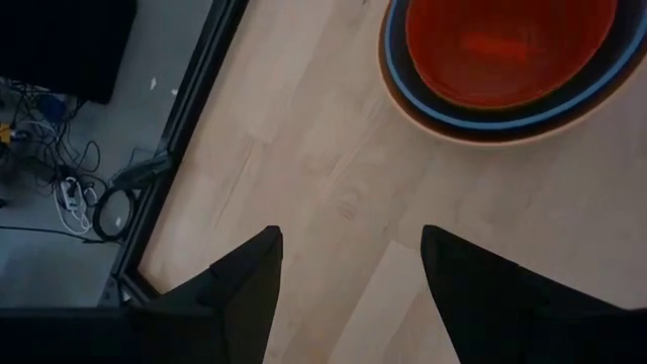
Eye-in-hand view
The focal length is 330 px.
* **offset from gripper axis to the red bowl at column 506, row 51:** right by 12.9 cm / up by 6.7 cm
